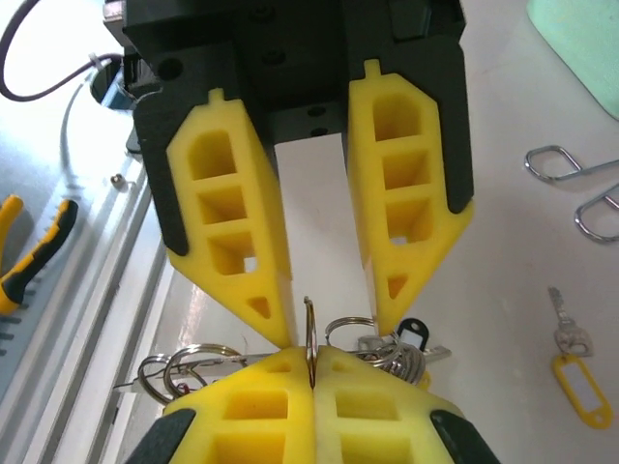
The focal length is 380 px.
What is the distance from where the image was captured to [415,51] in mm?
87

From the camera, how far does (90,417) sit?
0.25 metres

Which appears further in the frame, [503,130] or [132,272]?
[503,130]

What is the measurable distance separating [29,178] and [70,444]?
0.23 meters

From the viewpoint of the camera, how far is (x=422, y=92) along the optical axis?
88 millimetres

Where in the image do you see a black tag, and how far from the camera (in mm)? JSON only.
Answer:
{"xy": [411, 333], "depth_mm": 271}

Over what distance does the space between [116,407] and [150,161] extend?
228 millimetres

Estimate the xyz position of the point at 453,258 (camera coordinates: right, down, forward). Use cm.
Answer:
(11.7, 2.1, 30.5)

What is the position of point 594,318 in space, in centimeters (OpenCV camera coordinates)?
(21.5, 6.5, 28.2)

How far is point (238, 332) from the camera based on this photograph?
27.5cm

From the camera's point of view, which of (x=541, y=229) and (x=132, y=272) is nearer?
(x=132, y=272)

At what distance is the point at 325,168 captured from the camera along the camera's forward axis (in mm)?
346

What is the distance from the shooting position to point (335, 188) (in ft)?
1.10

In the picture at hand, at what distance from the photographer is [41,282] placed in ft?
0.96

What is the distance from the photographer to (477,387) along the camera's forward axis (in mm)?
259

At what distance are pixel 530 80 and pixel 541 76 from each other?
0.01 meters

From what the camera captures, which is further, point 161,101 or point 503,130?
point 503,130

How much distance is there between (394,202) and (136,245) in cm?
27.2

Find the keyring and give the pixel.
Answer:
[309, 324]
